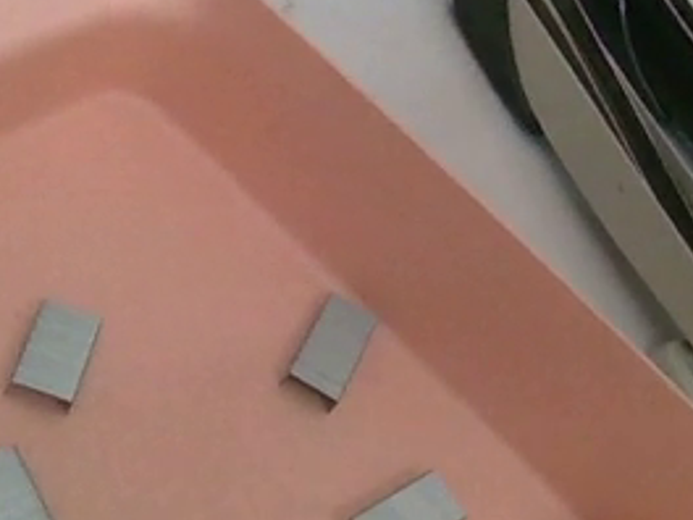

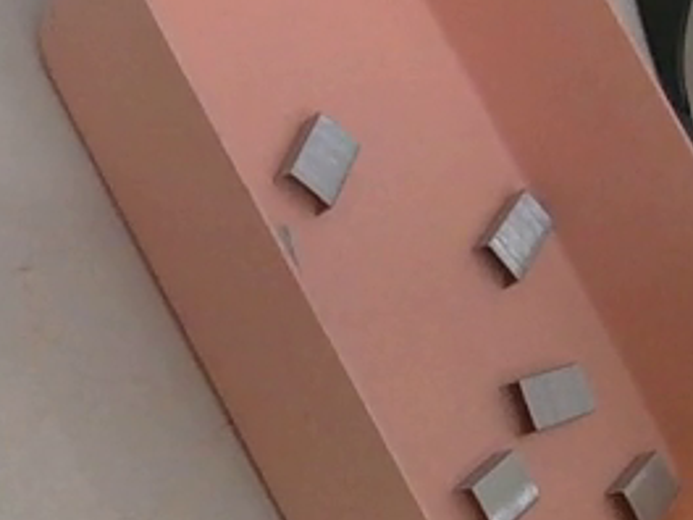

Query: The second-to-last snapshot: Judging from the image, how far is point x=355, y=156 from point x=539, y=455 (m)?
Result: Estimated: 0.08 meters.
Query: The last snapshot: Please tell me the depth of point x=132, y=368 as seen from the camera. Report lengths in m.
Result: Estimated at 0.18 meters.
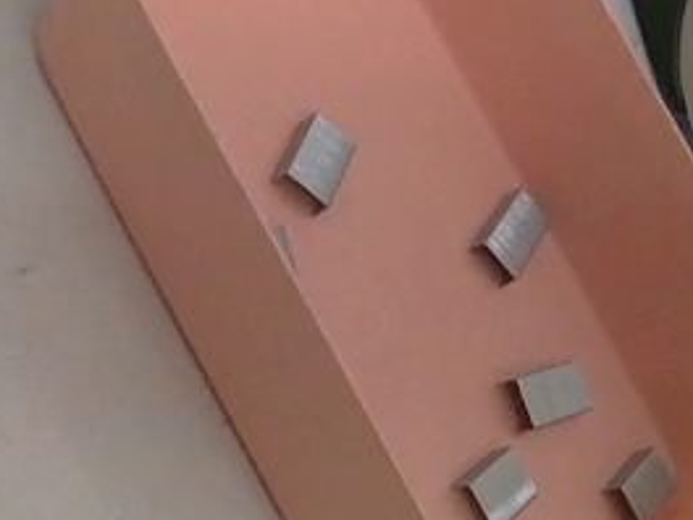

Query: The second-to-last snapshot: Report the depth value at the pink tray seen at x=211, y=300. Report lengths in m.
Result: Close to 0.18 meters.
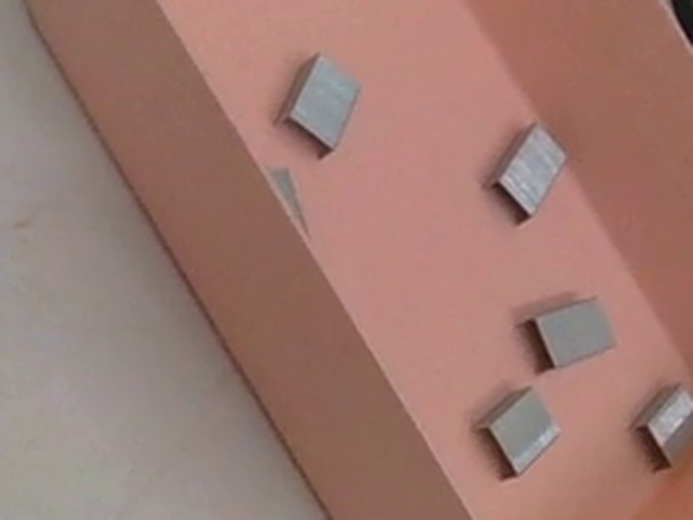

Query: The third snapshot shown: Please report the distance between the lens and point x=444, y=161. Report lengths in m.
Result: Its depth is about 0.26 meters.
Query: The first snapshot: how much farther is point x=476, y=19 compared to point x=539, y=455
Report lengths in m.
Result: Roughly 0.08 meters.
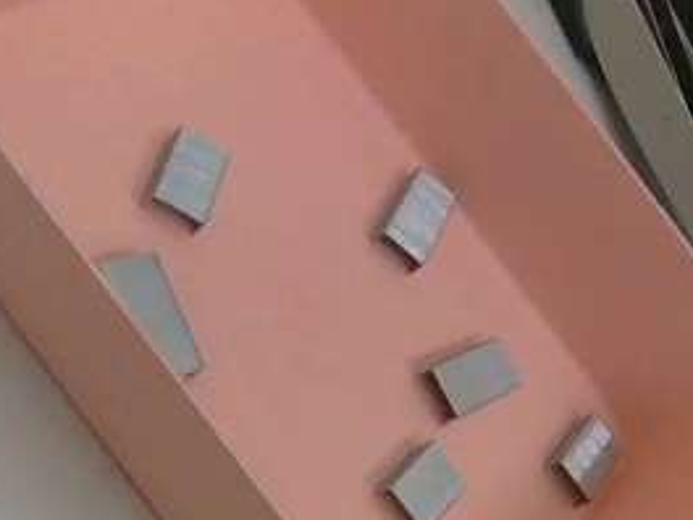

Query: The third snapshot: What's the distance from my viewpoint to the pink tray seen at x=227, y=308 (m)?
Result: It's roughly 0.18 meters from the lens.
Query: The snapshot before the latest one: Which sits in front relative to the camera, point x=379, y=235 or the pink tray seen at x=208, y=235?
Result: Looks like the pink tray seen at x=208, y=235.
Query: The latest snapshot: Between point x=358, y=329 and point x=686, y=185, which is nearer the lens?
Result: Point x=358, y=329 is in front.
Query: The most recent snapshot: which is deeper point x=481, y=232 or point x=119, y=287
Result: That's point x=481, y=232.
